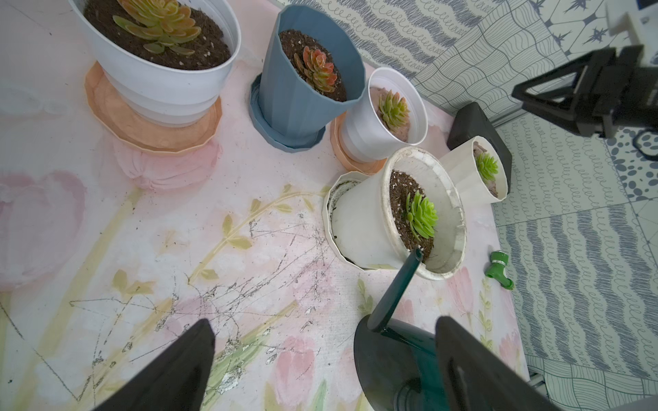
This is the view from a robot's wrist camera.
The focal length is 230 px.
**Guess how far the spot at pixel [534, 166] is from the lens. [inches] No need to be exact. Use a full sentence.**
The range from the camera to the spot at pixel [534, 166] is 28 in.

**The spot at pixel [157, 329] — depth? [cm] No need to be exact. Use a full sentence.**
From the viewpoint of this photo, the spot at pixel [157, 329] is 24 cm away.

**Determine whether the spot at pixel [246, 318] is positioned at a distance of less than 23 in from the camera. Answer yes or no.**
Yes.

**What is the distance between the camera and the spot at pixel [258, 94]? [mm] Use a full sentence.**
In camera coordinates, the spot at pixel [258, 94] has a depth of 347 mm.

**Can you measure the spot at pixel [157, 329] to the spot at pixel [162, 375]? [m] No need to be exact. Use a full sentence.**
distance from the spot at pixel [157, 329] to the spot at pixel [162, 375] is roughly 0.23 m

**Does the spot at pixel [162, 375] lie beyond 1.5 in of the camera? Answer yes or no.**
Yes.

